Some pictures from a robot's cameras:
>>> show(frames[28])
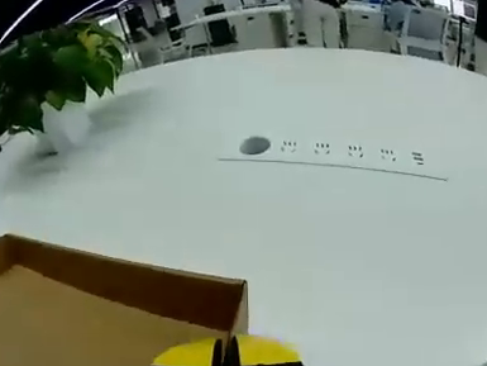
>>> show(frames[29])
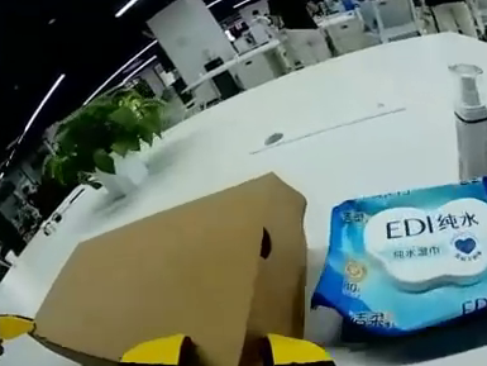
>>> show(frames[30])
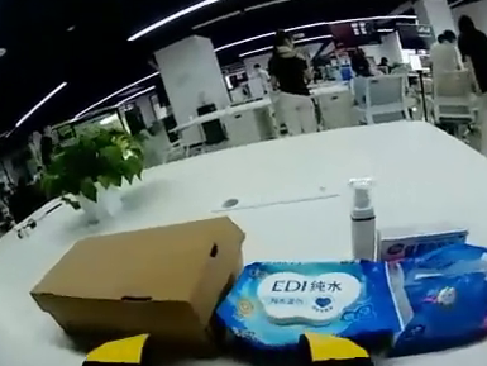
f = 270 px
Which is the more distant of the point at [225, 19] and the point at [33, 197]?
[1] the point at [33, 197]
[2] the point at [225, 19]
2

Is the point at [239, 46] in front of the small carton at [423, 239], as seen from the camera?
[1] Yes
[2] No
2

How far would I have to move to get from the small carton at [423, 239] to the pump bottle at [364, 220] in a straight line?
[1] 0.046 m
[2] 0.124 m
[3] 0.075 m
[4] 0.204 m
3

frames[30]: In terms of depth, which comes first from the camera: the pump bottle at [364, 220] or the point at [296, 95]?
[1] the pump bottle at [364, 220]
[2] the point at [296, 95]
1

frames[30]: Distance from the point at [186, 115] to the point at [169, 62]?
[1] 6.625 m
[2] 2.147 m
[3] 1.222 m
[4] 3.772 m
3

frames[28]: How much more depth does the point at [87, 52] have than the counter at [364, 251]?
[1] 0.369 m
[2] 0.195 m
2

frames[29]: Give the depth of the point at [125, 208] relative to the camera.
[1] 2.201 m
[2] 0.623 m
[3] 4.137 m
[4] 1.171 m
2

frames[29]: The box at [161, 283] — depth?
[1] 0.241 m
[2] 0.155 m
2

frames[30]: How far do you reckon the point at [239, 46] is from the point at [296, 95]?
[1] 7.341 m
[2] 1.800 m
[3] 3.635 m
3

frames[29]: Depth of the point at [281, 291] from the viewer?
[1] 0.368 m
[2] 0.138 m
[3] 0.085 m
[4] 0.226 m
2

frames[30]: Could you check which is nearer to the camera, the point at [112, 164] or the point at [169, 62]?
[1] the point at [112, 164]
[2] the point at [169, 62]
1

